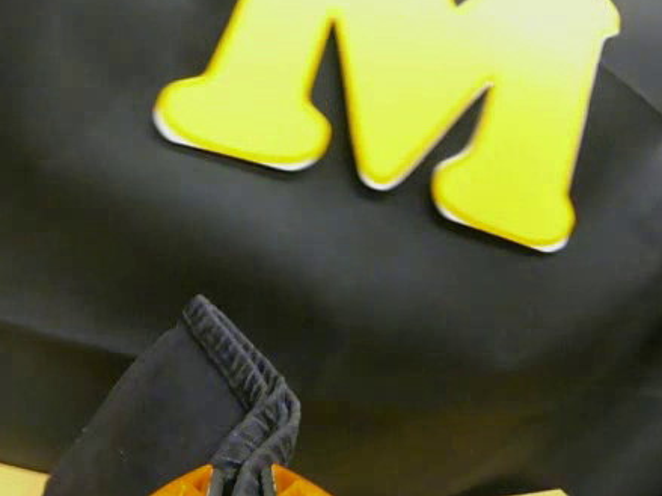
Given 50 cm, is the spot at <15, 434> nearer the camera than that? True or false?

True.

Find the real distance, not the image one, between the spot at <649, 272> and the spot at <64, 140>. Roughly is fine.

They're about 52 cm apart.

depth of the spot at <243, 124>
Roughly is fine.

It's about 29 cm away.

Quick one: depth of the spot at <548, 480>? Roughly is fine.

The camera is 51 cm from the spot at <548, 480>.

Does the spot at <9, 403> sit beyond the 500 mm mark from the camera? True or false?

False.

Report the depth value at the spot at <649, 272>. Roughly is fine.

Its depth is about 41 cm.

